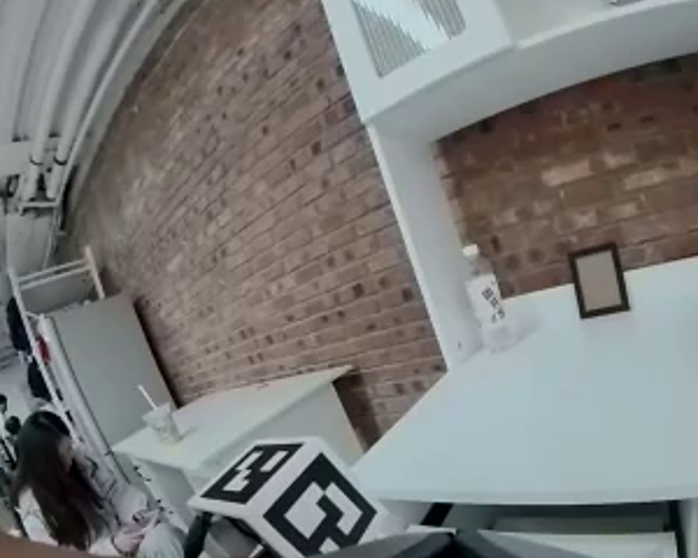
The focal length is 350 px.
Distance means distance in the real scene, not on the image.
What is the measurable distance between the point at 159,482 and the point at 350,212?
53.78 inches

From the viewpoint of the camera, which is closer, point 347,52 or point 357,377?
point 347,52

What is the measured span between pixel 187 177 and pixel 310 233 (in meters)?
0.781

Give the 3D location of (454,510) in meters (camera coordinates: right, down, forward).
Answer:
(0.162, 0.390, 0.489)

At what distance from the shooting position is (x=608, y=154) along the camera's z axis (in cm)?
63.7

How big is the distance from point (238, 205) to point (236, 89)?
1.429 ft

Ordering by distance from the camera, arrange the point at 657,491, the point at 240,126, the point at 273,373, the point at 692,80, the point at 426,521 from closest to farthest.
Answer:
the point at 657,491 < the point at 426,521 < the point at 692,80 < the point at 240,126 < the point at 273,373

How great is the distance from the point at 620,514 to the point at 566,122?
81.0 cm

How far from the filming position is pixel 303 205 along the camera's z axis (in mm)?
1219

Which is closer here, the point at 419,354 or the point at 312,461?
the point at 312,461

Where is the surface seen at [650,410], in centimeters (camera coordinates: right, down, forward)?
(30.1, 12.4, 25.0)

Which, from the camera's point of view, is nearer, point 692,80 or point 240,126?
point 692,80

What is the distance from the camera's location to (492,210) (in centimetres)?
83.1

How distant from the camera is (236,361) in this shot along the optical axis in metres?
1.674

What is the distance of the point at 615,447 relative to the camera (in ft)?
0.748

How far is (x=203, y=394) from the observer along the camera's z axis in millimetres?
1984

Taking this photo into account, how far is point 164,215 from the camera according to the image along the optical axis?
1.813 meters

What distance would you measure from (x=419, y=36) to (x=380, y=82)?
0.106 meters

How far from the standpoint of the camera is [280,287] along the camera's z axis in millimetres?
1366

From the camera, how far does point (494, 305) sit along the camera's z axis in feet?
2.099

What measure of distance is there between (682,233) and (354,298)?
0.939m

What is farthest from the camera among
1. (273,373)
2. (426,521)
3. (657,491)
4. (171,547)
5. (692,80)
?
(273,373)

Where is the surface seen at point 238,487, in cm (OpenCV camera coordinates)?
(-6.2, 10.2, 16.4)
